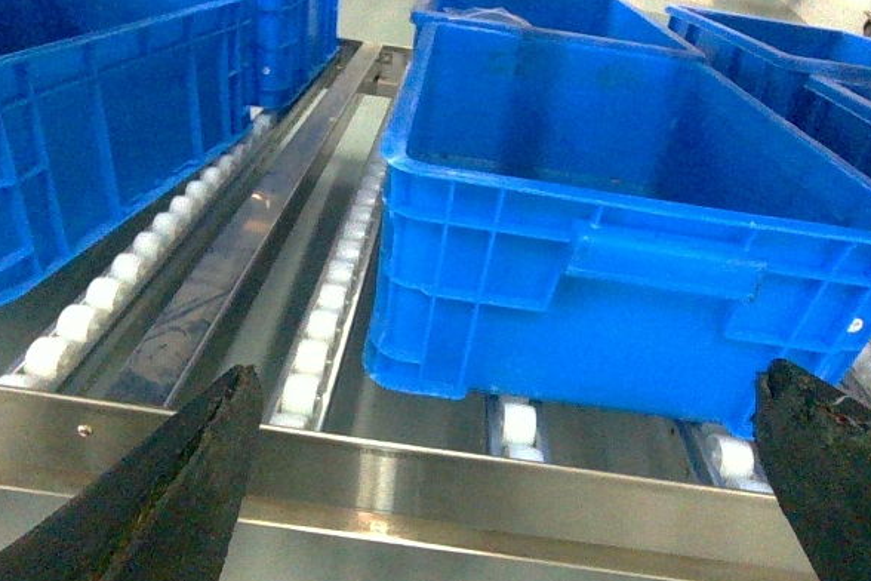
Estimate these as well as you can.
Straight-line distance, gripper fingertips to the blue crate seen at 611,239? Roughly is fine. 230 millimetres
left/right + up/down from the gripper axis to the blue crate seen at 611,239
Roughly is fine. 85 millimetres to the right, 83 millimetres down
